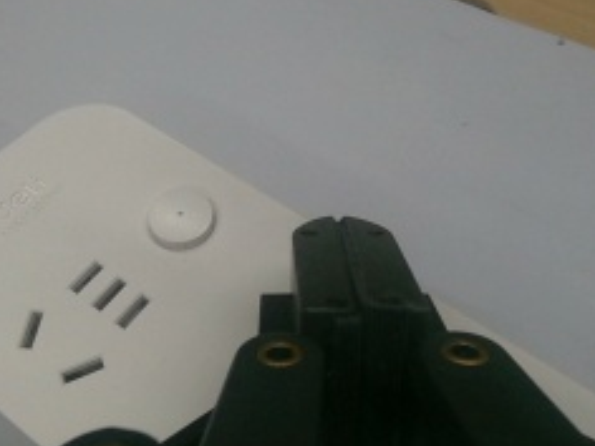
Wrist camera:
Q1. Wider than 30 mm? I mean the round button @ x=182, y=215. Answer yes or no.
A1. no

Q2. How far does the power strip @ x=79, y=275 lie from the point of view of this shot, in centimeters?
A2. 11.2 cm

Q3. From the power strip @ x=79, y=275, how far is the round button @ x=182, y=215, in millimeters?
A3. 25 mm

